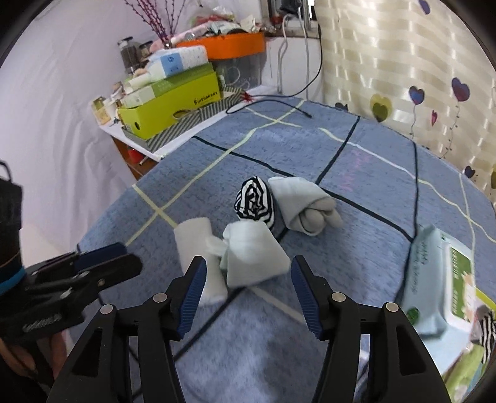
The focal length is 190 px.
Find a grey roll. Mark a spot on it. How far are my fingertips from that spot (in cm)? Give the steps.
Where the fingertips would meet: at (249, 263), depth ≈ 12.9 cm
Grey roll: at (305, 206), depth ≈ 19.4 cm
Ahead = object depth − fingertip depth = 19.4 − 12.9 = 6.5 cm
Right of the fingertips ≈ 6.0 cm
Down from the fingertips ≈ -4.1 cm
Total distance = √(ahead² + right² + down²) = √(6.5² + 6.0² + (-4.1)²) = 9.7 cm
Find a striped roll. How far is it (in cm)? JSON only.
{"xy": [254, 200], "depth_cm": 22.2}
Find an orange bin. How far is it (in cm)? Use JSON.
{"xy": [229, 46], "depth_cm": 38.6}
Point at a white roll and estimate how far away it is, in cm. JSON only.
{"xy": [198, 248], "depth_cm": 20.0}
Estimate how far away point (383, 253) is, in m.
0.182
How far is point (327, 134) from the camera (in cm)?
33.9
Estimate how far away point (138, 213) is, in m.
0.265
